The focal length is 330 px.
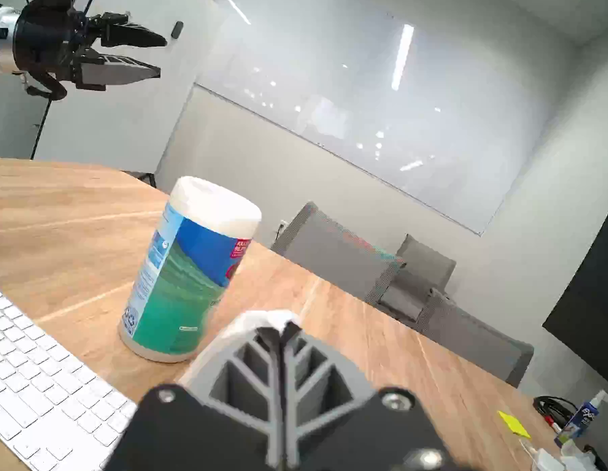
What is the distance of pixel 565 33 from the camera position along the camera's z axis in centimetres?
225.1

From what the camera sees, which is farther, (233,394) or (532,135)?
(532,135)

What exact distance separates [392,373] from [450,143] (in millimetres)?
2327

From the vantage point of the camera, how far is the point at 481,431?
631 mm

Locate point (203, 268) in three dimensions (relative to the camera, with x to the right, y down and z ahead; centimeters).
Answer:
(-10.9, 3.5, 34.7)

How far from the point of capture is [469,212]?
2571mm

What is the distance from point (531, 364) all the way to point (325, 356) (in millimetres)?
1665

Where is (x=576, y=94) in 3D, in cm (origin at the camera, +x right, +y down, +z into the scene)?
(194.0, -99.2, 205.3)

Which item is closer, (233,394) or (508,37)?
(233,394)

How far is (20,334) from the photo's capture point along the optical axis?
0.283 m

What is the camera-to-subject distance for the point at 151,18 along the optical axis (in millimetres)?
1885

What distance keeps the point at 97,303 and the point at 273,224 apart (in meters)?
2.470

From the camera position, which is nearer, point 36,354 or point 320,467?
point 320,467

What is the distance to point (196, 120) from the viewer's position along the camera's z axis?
9.459 feet

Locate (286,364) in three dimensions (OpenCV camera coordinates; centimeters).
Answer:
(-0.5, 3.8, 9.5)

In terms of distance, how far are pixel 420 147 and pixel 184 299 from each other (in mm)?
2592

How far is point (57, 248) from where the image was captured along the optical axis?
18.20 inches

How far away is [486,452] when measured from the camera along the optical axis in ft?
1.826

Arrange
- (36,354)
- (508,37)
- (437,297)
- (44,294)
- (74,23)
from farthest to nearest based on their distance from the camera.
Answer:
(508,37) > (437,297) > (44,294) > (74,23) > (36,354)

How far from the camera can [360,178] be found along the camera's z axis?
2698mm

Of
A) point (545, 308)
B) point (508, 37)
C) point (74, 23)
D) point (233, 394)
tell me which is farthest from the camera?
point (508, 37)

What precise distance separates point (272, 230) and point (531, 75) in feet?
8.029
